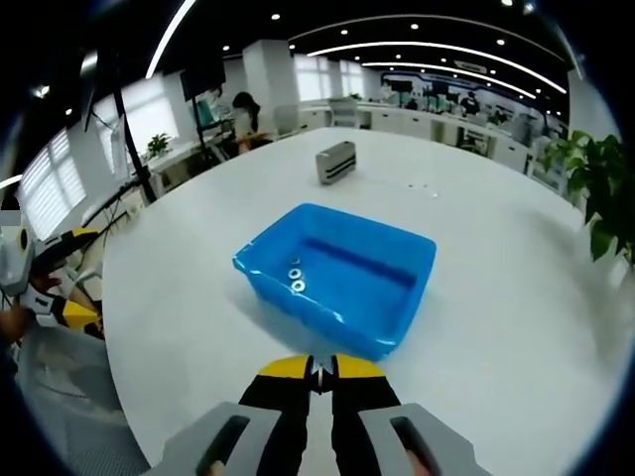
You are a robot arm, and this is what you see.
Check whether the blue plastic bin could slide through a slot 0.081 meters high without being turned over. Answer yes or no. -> yes
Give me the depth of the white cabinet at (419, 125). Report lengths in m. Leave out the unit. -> 1.900
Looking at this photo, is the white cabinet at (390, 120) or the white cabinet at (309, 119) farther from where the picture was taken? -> white cabinet at (309, 119)
